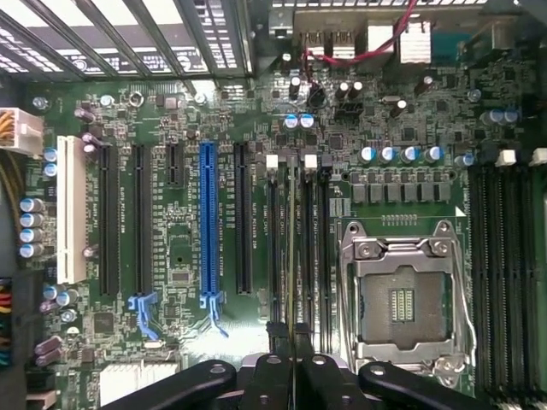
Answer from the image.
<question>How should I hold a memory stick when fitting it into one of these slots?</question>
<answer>By its edges, avoiding the contacts</answer>
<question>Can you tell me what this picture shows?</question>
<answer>It shows a green computer motherboard inside a metal case, with a black gripper reaching in from the bottom.</answer>
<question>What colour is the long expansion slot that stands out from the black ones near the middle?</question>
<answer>Blue</answer>
<question>What distance separates the CPU socket at (402, 299) from the camera (cm)? Leave out the unit.</question>
<answer>20.3</answer>
<question>What's the range from the camera to the spot at pixel (505, 29) (cm)? Leave out the unit.</question>
<answer>18.6</answer>
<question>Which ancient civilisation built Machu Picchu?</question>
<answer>The Inca</answer>
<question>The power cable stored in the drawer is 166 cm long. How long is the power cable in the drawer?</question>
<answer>The power cable in the drawer is 166 cm long.</answer>
